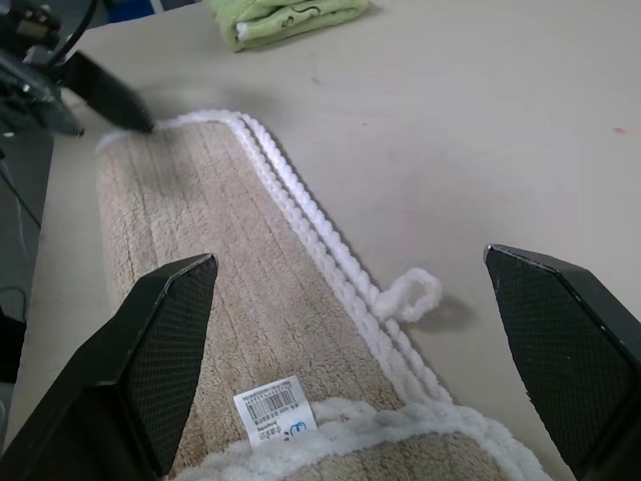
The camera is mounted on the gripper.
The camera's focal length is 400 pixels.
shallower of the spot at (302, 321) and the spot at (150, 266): The spot at (302, 321).
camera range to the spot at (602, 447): 6.1 centimetres.
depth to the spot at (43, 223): 26.2 centimetres.
